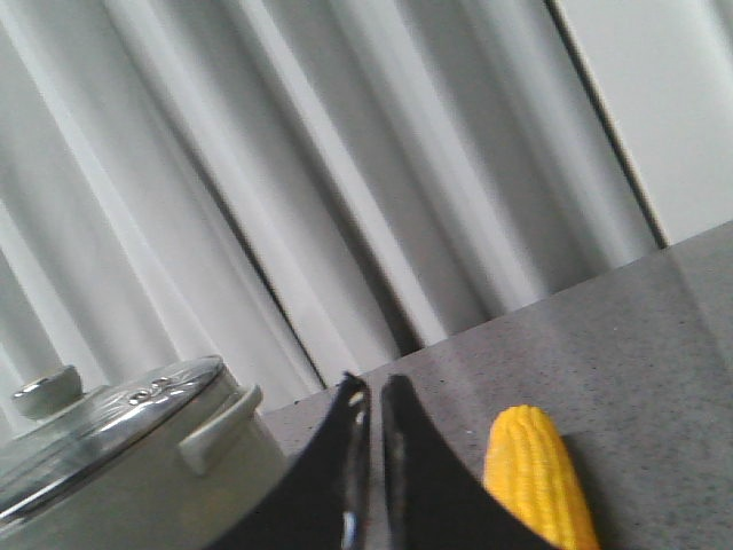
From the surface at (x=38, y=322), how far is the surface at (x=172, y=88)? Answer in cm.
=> Approximately 42.7 cm.
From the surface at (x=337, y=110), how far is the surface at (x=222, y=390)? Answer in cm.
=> Approximately 39.7 cm.
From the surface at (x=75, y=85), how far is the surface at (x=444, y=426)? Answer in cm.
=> Approximately 59.9 cm.
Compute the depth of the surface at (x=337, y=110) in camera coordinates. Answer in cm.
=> Approximately 68.2 cm.
